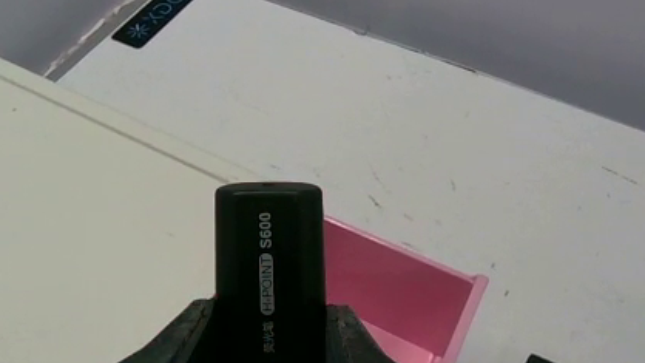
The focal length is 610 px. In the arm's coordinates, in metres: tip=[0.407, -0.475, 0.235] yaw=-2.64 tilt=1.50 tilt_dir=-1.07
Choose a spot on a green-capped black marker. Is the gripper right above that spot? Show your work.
Green-capped black marker: pixel (269, 309)
Where the gripper would land: (272, 318)
Gap right in the image ~ -0.001 m
Gap up in the image ~ -0.005 m
Image right, in the arm's axes = (cos(yaw), sin(yaw)) = (cos(-2.64), sin(-2.64)) = (-0.877, -0.481)
Image up, in the arm's axes = (-sin(yaw), cos(yaw)) = (0.481, -0.877)
Move = gap right * image right + gap up * image up = -0.001 * (-0.877, -0.481) + (-0.005) * (0.481, -0.877) = (-0.002, 0.005) m
Target = tip + move = (0.407, -0.475) + (-0.002, 0.005) = (0.405, -0.470) m
Distance to move = sqrt((-0.002)**2 + 0.005**2) = 0.005 m
Lined up (within 0.02 m)? 0.005 < 0.02, so yes
